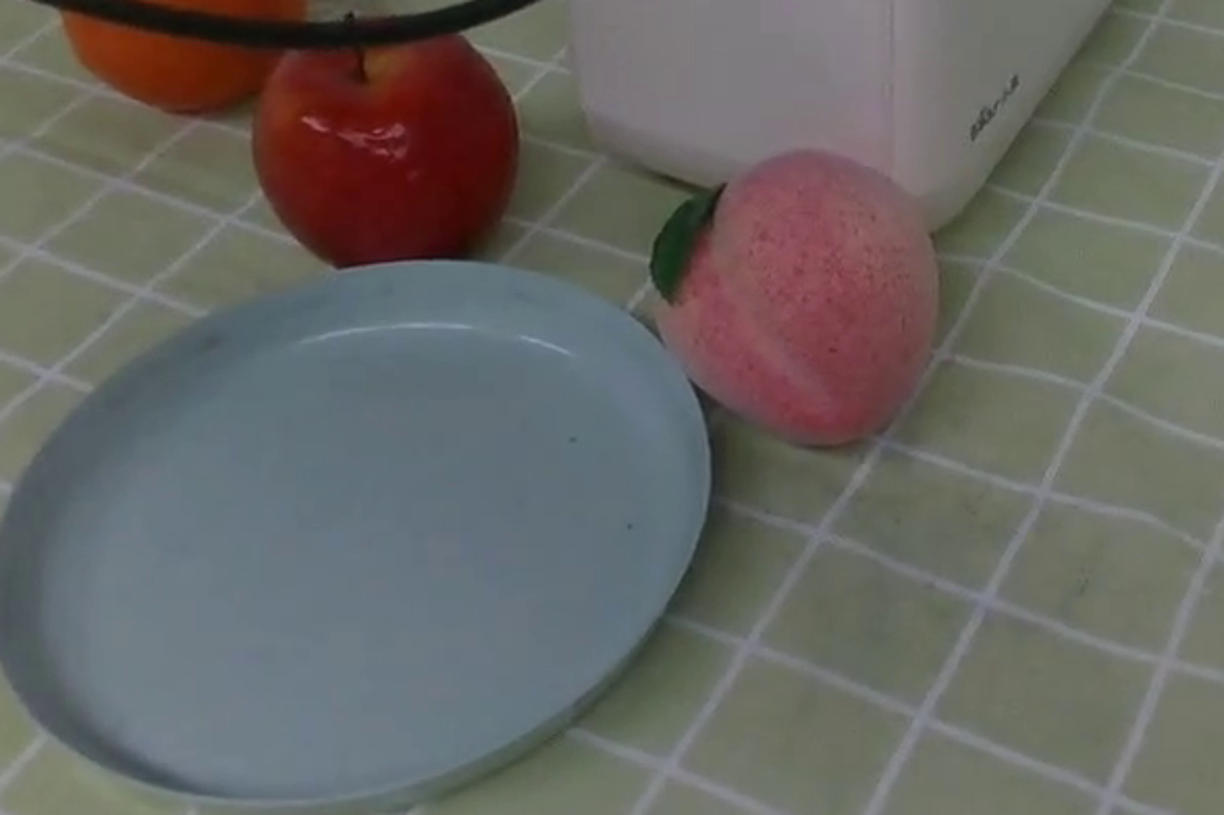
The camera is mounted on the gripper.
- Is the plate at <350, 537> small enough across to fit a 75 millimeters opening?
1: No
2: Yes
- 1
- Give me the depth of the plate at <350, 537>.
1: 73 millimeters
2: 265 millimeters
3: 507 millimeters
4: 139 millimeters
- 3
